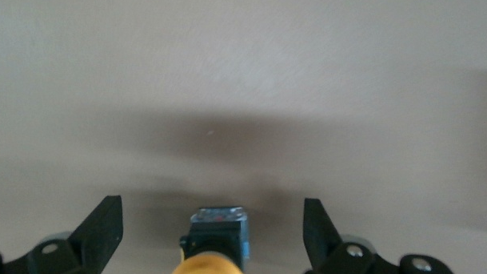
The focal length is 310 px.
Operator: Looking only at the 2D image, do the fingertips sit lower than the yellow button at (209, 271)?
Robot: No
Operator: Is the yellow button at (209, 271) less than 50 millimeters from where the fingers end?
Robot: Yes
